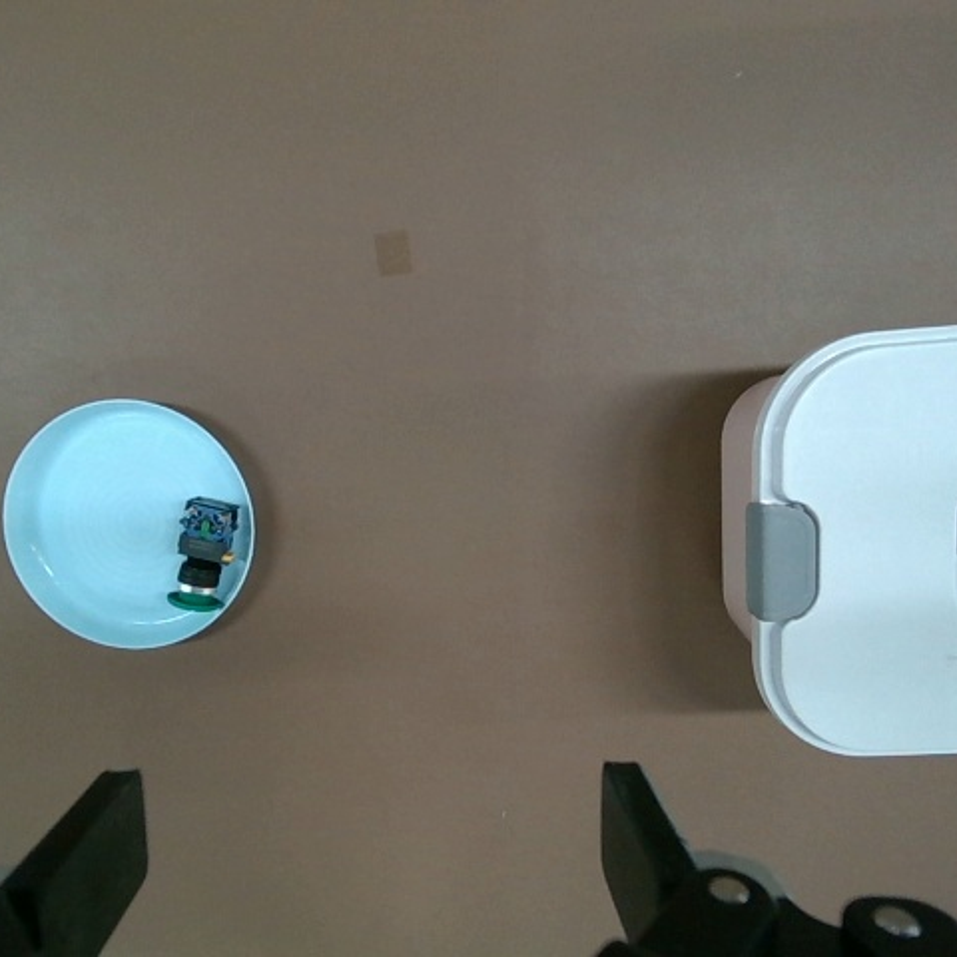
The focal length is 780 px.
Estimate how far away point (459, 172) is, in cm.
53.9
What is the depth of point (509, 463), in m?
0.567
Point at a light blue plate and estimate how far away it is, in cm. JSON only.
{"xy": [104, 479], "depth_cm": 57.5}
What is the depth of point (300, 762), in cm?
60.4
